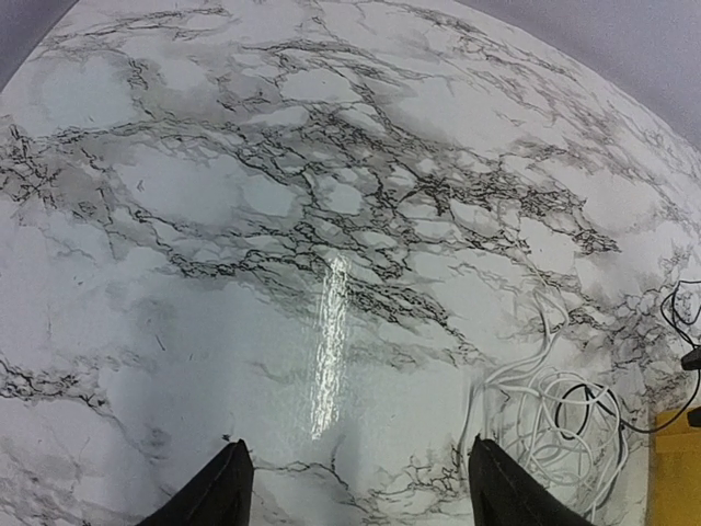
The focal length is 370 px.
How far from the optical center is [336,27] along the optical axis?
0.921ft

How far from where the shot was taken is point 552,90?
345 millimetres

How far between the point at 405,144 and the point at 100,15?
0.305 metres

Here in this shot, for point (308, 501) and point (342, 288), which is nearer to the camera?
point (308, 501)

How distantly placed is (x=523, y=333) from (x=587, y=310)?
0.072 meters

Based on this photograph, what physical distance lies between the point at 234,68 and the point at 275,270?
161 mm

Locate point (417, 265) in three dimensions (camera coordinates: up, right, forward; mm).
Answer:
(3, 35, 214)

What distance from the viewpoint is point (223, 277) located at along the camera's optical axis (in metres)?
0.182

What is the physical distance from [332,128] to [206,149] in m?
0.084

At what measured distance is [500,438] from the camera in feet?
0.619

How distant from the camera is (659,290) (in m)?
0.281

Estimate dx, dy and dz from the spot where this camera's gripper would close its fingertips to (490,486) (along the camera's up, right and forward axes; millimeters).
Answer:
(1, 31, -17)

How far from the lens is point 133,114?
0.200m

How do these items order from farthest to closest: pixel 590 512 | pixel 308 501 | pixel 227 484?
pixel 590 512
pixel 308 501
pixel 227 484

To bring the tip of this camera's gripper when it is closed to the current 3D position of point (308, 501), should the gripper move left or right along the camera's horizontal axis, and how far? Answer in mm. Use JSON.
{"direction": "left", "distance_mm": 25}

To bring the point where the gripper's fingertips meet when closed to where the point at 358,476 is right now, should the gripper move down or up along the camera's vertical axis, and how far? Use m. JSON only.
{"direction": "down", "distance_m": 0.048}

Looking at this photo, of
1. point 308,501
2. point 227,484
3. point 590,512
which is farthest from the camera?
point 590,512

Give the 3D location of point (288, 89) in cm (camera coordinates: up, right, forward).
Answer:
(12.8, -4.9, 23.8)

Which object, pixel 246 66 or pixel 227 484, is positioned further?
pixel 246 66

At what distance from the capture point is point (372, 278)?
0.203 meters

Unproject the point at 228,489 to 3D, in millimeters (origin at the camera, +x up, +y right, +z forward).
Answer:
(-53, -31, 75)

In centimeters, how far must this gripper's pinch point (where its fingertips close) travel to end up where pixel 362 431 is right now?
8.4

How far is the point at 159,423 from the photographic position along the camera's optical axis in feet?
0.486

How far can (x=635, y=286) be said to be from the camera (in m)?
0.270

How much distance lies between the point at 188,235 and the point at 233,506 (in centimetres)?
14.5

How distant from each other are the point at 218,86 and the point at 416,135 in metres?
0.146

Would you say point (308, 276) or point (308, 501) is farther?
point (308, 276)
